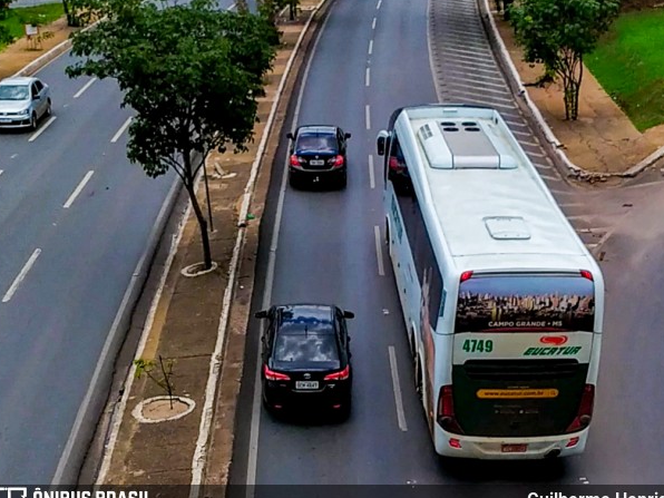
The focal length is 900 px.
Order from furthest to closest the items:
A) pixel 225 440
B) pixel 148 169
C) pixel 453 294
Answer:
pixel 148 169
pixel 225 440
pixel 453 294

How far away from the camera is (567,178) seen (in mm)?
27932

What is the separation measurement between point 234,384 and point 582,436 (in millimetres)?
6630

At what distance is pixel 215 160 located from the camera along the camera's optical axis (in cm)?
3056

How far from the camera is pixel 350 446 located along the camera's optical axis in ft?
49.9

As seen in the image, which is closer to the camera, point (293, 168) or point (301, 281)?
point (301, 281)

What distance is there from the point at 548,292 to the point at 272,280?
33.7 feet

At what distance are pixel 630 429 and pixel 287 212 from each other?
13001 millimetres

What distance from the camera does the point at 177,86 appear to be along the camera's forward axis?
64.7 feet

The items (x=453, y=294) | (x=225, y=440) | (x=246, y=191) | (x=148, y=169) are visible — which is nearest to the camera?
(x=453, y=294)

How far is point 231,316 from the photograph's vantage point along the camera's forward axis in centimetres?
1972

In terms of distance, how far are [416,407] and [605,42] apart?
32.5 meters

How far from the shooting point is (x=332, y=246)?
23.5 meters

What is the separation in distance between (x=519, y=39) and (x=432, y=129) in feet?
55.6

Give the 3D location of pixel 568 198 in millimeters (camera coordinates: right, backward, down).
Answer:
(6929, -26370, -1467)

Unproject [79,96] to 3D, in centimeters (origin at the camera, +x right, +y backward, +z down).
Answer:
(-1091, -3916, -660)

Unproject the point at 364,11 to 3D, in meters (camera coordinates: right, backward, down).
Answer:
(2.10, -57.74, -15.16)

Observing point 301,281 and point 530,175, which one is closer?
point 530,175

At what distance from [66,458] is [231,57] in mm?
10535

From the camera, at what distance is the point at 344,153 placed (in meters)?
28.0

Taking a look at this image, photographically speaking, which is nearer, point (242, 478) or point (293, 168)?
point (242, 478)

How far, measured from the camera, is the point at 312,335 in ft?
52.9

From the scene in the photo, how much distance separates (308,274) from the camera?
71.6 ft
